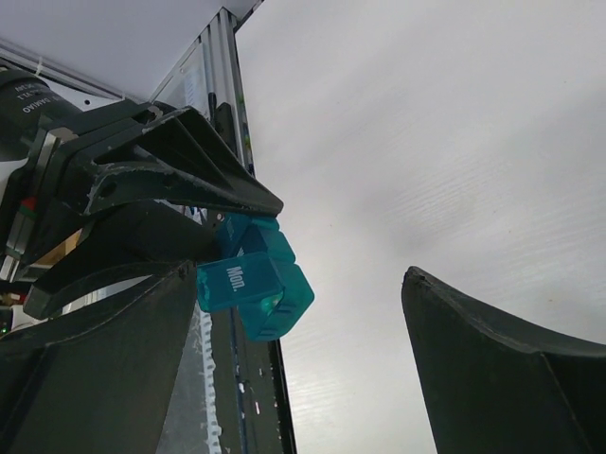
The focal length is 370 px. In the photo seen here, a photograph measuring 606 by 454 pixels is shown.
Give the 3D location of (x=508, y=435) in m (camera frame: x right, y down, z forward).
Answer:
(0.040, 0.041, 0.071)

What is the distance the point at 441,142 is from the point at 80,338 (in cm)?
30.4

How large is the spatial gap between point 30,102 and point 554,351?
204 millimetres

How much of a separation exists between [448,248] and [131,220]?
0.230 m

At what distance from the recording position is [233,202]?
0.652 ft

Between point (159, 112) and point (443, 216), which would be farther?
point (443, 216)

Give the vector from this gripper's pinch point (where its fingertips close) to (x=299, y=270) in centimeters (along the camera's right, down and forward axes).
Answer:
(0.0, 0.5, 4.4)

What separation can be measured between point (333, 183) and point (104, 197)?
0.275 m

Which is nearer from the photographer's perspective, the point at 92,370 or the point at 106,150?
the point at 92,370

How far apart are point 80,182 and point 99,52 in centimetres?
70.8

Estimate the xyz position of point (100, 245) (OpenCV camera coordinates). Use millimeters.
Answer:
(-106, 10, 191)

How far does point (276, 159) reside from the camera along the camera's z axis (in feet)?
1.515

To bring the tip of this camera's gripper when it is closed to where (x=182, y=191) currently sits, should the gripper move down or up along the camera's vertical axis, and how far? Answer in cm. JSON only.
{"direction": "up", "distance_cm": 3.4}

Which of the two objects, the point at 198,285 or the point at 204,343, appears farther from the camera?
the point at 204,343

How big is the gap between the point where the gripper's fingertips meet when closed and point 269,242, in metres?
0.055

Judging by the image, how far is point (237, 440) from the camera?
0.411 m

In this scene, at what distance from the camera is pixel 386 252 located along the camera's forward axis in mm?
332

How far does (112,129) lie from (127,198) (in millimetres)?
32

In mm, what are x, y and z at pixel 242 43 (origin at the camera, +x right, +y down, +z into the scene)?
(-96, -284, 572)

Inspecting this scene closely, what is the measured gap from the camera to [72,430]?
0.245 feet

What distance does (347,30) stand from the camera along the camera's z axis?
0.419 m

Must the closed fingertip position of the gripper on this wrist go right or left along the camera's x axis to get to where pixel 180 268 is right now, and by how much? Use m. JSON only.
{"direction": "left", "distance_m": 0.043}

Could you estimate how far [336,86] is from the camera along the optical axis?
0.414m

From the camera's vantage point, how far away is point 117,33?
0.663m

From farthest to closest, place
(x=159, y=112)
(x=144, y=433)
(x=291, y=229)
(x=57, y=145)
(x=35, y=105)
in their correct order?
(x=291, y=229) → (x=159, y=112) → (x=35, y=105) → (x=57, y=145) → (x=144, y=433)

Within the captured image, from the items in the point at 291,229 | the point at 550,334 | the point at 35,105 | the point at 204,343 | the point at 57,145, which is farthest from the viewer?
the point at 204,343

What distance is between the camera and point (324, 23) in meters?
0.448
